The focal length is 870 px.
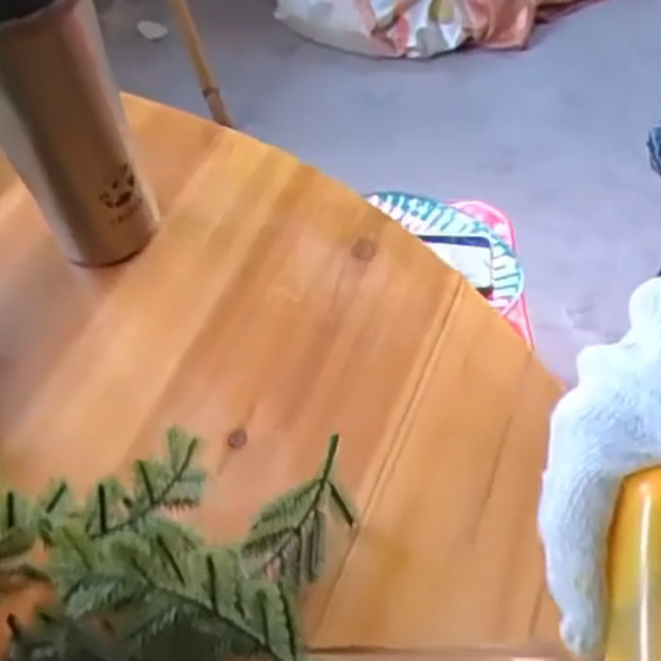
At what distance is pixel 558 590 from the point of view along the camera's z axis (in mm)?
321

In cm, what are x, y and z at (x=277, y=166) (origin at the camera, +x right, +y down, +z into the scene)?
(-3.7, -11.4, 60.5)

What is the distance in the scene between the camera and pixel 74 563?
1.215 feet

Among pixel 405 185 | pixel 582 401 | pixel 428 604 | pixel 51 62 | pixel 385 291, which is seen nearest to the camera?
pixel 582 401

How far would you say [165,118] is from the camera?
666 mm

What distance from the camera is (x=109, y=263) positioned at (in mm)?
559

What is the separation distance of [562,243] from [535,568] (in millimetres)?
1259

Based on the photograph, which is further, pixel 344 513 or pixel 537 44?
pixel 537 44

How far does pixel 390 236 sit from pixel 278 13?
5.536 ft

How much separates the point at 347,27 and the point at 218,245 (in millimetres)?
1615

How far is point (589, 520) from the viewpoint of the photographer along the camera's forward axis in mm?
315

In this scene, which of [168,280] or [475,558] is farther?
[168,280]

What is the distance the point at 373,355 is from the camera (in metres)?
0.494

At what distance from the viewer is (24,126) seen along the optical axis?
1.561 feet

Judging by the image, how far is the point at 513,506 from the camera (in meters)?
0.410

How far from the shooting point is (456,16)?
1.940 m

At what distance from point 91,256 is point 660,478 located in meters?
0.375

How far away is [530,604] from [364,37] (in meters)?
1.824

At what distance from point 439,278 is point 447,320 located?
3.4 centimetres

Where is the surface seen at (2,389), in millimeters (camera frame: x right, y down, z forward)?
(-206, 36, 568)

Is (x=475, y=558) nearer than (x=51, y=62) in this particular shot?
Yes

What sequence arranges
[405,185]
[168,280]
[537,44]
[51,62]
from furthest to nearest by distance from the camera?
[405,185]
[537,44]
[168,280]
[51,62]

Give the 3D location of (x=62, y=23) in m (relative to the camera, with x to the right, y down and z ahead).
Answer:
(-0.134, -0.154, 0.440)
